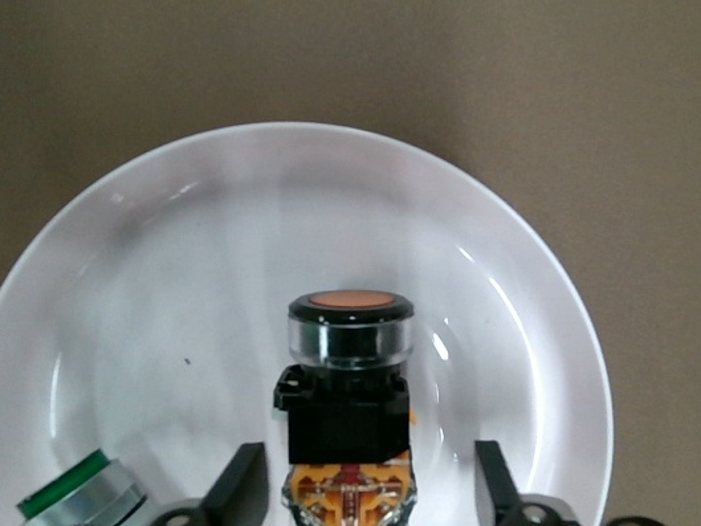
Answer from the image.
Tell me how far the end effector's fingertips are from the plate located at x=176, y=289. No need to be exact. 0.08 meters
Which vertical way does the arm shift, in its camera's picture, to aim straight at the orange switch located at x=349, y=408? Up
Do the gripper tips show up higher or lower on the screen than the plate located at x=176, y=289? Lower
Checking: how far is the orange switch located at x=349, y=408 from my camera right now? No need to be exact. 0.13 meters
